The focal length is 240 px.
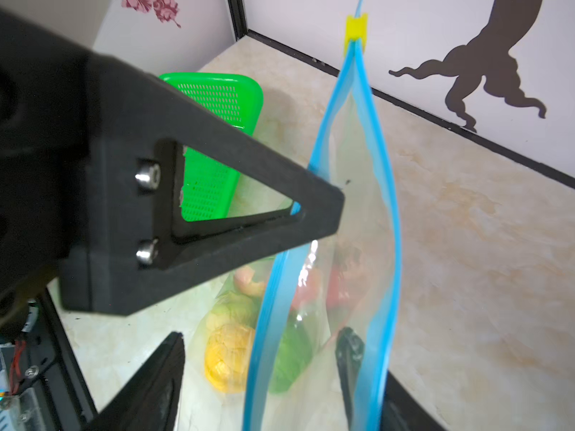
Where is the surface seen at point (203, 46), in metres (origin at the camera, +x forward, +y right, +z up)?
(0.651, -0.242, 0.454)

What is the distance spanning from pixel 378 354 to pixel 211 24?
31.88 inches

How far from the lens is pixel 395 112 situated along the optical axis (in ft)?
1.67

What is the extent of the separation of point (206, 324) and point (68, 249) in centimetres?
33.3

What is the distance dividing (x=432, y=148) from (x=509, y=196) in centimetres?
12.9

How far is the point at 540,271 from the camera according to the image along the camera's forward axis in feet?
1.23

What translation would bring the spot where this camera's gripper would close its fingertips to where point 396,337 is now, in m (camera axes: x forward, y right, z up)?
(0.249, 0.152, -0.103)

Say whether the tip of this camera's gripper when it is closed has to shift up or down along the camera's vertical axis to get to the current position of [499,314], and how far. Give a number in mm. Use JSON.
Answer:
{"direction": "down", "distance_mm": 72}

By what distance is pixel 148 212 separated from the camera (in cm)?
6.0

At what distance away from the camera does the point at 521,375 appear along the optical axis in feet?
1.07

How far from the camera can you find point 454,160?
1.490ft

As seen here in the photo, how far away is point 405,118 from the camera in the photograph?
0.50 m

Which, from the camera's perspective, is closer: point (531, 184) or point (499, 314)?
point (499, 314)

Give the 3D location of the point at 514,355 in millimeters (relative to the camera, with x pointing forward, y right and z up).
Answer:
(335, 270, -157)

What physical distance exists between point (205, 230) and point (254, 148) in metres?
0.04

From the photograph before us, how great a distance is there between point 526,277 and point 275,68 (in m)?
0.59

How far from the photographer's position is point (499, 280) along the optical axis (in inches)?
14.62

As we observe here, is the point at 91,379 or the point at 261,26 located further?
the point at 261,26

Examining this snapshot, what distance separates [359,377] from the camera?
7.9cm

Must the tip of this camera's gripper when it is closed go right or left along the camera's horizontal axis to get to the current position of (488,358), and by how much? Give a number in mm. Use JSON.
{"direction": "right", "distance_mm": 253}

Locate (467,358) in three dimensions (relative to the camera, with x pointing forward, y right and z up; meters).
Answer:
(0.334, 0.217, -0.164)

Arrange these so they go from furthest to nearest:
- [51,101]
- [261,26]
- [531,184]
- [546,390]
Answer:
[261,26], [531,184], [546,390], [51,101]

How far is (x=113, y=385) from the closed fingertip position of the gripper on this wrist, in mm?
374

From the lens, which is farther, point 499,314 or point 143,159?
point 499,314

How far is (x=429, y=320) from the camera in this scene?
35.2 centimetres

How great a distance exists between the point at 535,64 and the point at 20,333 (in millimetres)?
871

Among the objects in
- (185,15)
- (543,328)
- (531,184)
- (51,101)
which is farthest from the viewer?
(185,15)
